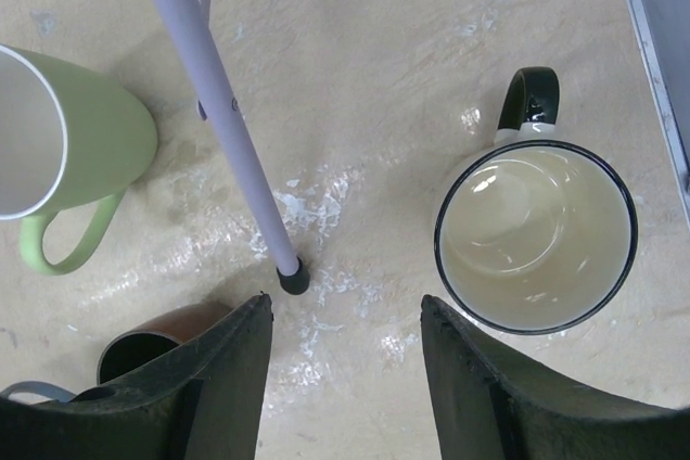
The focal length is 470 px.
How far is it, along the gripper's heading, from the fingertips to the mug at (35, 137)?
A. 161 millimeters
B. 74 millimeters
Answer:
A
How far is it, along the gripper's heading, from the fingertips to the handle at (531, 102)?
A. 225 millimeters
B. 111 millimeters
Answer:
B
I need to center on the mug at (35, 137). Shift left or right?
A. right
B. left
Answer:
B
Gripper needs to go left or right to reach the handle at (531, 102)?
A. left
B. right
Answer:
B
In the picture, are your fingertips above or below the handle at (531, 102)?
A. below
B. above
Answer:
A
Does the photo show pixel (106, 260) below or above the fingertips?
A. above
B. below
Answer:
A
